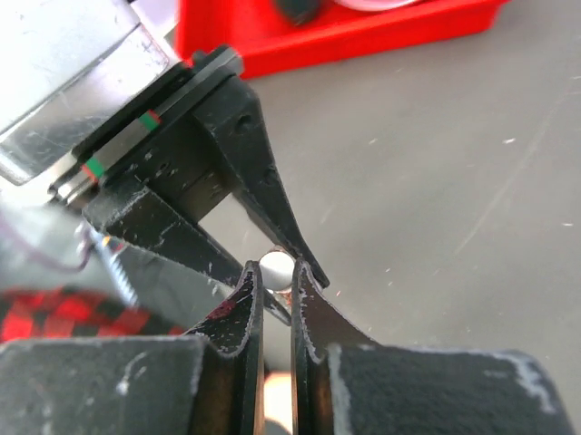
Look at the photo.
How far away does the surface at (427,42) sit from the point where this was shot, in centimeters? Answer: 47.5
How far away does the surface at (143,48) sit from the point where this was shot, in centimeters? Answer: 7.8
How far away does the surface at (282,24) sit from the point where this was shot, in centimeters? Answer: 54.8
How far away does the surface at (64,152) sit from the point where this was shot, in centimeters? Answer: 7.6
How far away does the surface at (254,179) sit from the point where this was shot, in centimeters? Answer: 15.6
